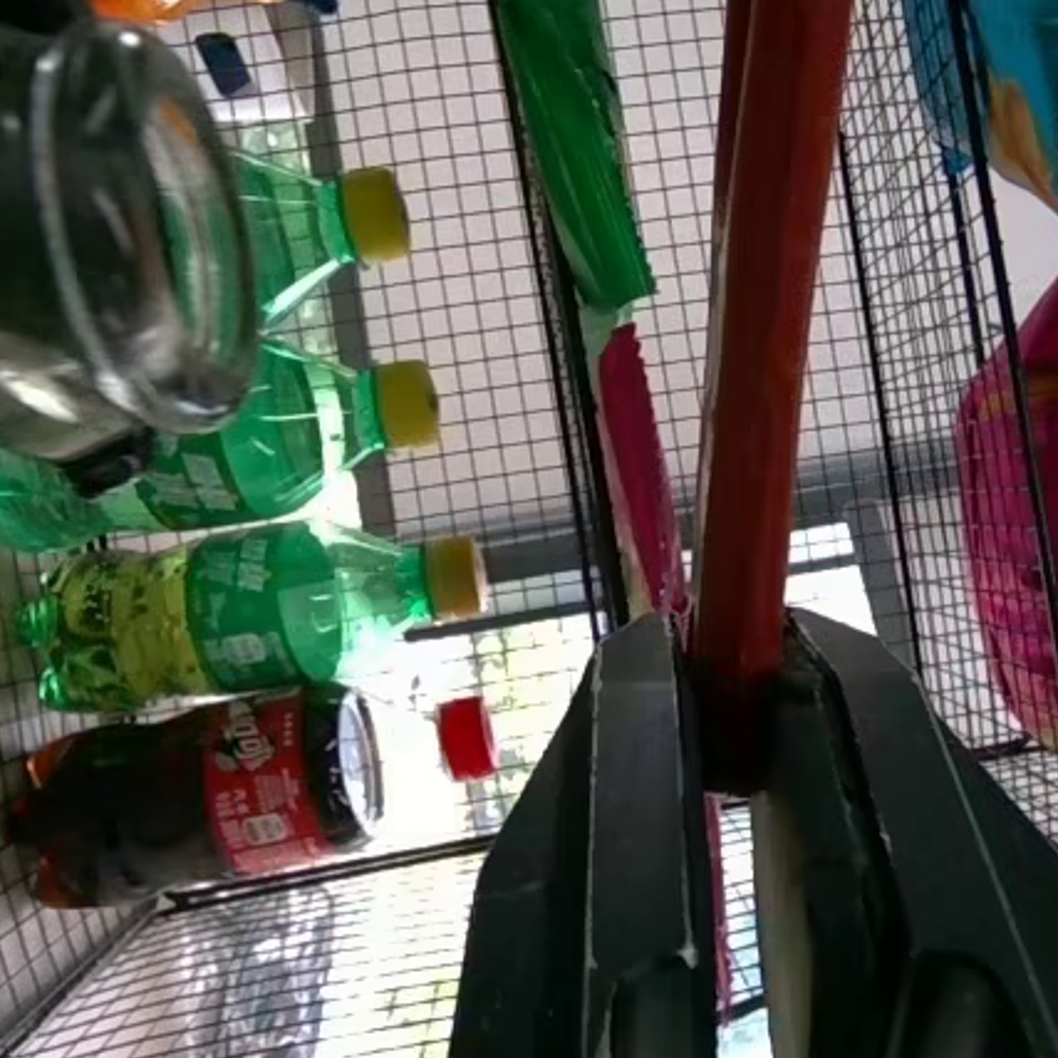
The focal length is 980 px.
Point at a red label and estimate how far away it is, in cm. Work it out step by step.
Pixel: (253, 774)
Endpoints: (244, 701), (276, 869)
Size in pixels = √((276 − 244)² + (869 − 701)²) = 171 px
Actual size ≈ 5.7 cm
Distance from the camera = focal length × actual size / size in pixels = 980 × 5.7 / 171 = 32.7 cm
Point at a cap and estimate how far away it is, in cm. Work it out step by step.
Pixel: (464, 719)
Endpoints: (458, 698), (474, 778)
Size in pixels = √((474 − 458)² + (778 − 698)²) = 82 px
Actual size ≈ 2.9 cm
Distance from the camera = focal length × actual size / size in pixels = 980 × 2.9 / 82 = 34.7 cm
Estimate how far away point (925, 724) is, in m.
0.074
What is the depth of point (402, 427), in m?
0.338
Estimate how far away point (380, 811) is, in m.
0.350
